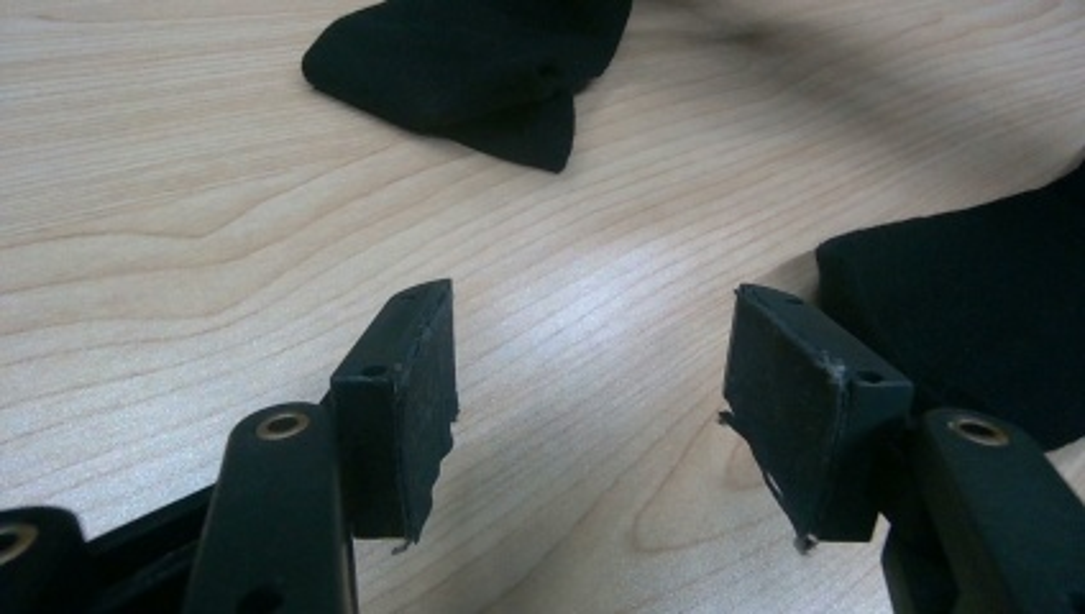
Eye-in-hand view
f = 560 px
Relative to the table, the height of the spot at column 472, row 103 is 16 millimeters.
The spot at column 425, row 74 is 16 millimeters above the table.
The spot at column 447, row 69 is 19 millimeters above the table.
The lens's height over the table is 120 millimeters.
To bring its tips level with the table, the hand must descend 26 millimeters.
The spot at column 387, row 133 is 0 millimeters above the table.
